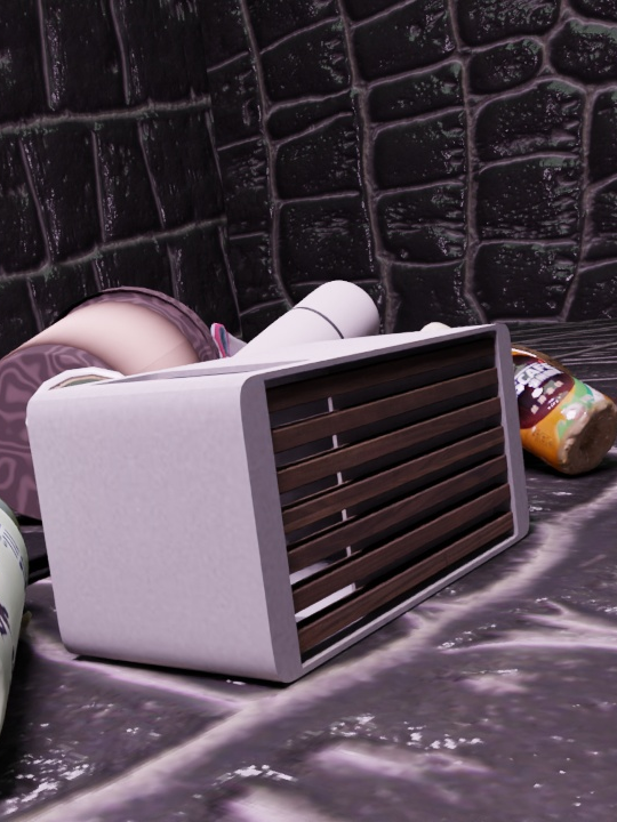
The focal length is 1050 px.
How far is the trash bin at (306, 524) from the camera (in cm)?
49.8
